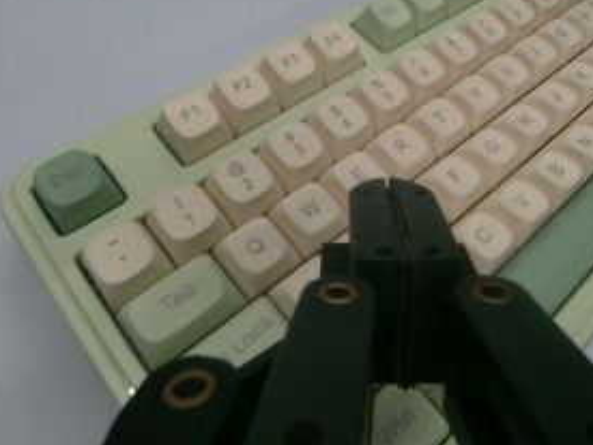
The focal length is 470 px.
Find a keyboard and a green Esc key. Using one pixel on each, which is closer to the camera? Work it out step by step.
Keyboard: at (531, 82), depth ≈ 17.8 cm
Green Esc key: at (76, 190), depth ≈ 12.4 cm
Compare the depths: 12.4 < 17.8
Answer: green Esc key
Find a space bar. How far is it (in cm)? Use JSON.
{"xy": [553, 261], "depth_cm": 13.4}
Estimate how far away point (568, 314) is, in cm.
12.9
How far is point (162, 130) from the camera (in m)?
0.144
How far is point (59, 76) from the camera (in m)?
0.199
